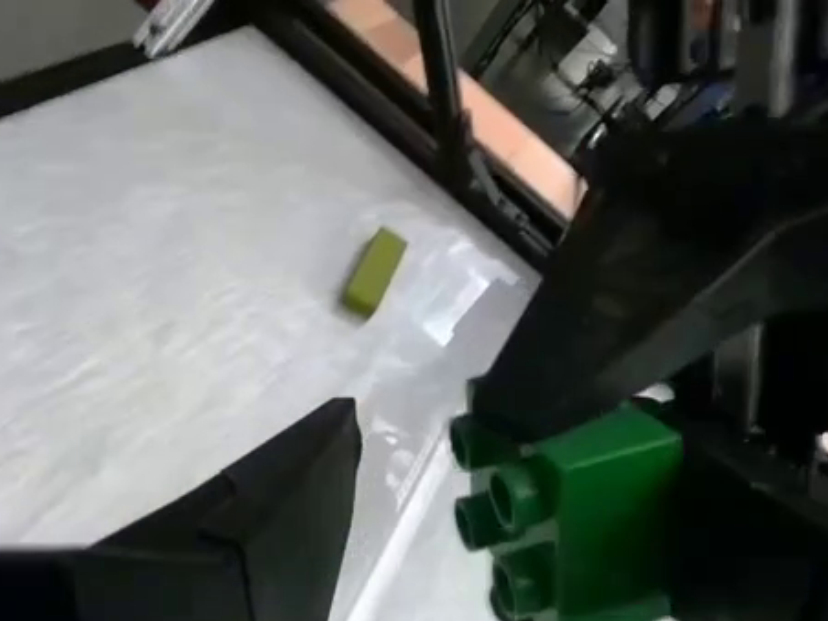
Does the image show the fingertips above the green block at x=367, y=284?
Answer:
no
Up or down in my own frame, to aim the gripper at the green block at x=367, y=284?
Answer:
down
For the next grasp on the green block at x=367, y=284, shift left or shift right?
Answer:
left
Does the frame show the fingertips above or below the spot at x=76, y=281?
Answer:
below
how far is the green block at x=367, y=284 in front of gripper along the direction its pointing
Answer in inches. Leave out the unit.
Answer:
11.6
